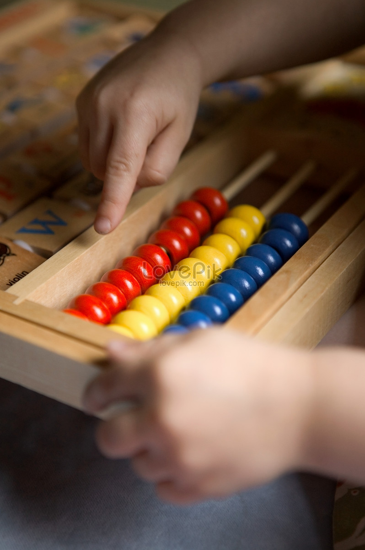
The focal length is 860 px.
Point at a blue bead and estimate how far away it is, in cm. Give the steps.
Pixel: (210, 308)
Edge pixels: (192, 299), (228, 316)
Apparent span = √((228 − 192)² + (316 − 299)²) = 40 px
Physical span ≈ 1.6 cm
Depth = focal length × physical span / apparent span = 860 × 1.6 / 40 = 34.4 cm
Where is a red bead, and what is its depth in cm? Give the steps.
Pixel: (91, 308)
Edge pixels: (72, 298), (110, 318)
Apparent span = √((110 − 72)² + (318 − 298)²) = 43 px
Physical span ≈ 1.8 cm
Depth = focal length × physical span / apparent span = 860 × 1.8 / 43 = 36.0 cm
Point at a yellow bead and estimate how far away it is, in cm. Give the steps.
Pixel: (136, 324)
Edge pixels: (117, 314), (156, 334)
Apparent span = √((156 − 117)² + (334 − 314)²) = 44 px
Physical span ≈ 1.7 cm
Depth = focal length × physical span / apparent span = 860 × 1.7 / 44 = 33.2 cm
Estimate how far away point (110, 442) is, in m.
0.290
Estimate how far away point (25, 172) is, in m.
0.431
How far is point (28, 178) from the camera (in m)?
0.426
